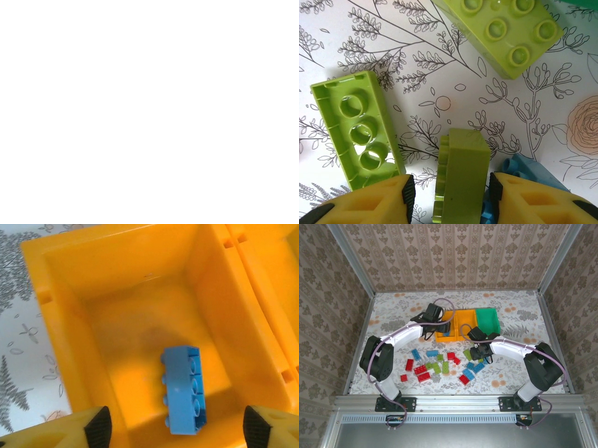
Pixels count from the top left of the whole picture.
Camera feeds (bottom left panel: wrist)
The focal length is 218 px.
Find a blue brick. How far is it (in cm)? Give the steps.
Position in the image: (183, 389)
Endpoints: (179, 346), (187, 434)
Size in pixels = √((187 - 179)² + (434 - 346)²) = 88 px
Real size ≈ 6.4 cm
Distance from the camera = focal length × real size / size in pixels = 218 × 6.4 / 88 = 15.9 cm
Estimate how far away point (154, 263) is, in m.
0.176
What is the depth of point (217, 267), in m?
0.147
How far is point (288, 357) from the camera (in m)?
0.126
